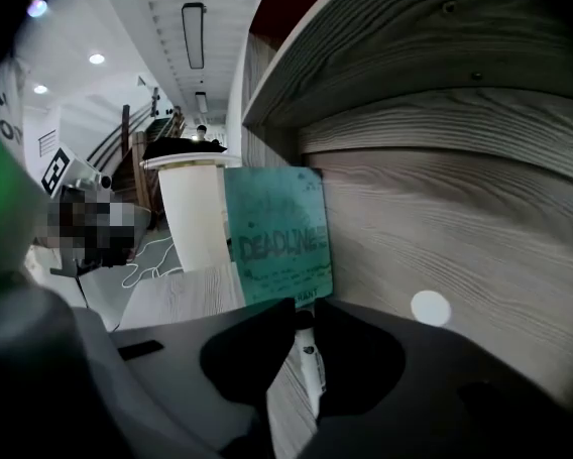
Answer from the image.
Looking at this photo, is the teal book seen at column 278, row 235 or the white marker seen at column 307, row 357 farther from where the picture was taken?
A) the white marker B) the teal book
B
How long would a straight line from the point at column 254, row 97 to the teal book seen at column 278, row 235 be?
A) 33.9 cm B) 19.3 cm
B
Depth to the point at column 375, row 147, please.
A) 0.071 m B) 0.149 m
B
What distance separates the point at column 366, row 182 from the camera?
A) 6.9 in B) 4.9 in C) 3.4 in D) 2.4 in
A
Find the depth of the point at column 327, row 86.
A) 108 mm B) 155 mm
A
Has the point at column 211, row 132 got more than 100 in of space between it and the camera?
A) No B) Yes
B
